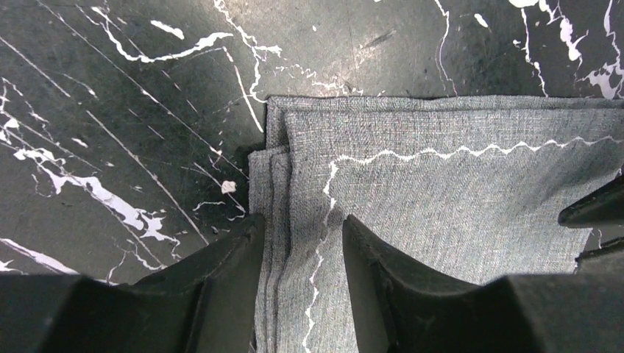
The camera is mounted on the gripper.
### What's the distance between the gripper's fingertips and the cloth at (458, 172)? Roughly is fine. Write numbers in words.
nine centimetres

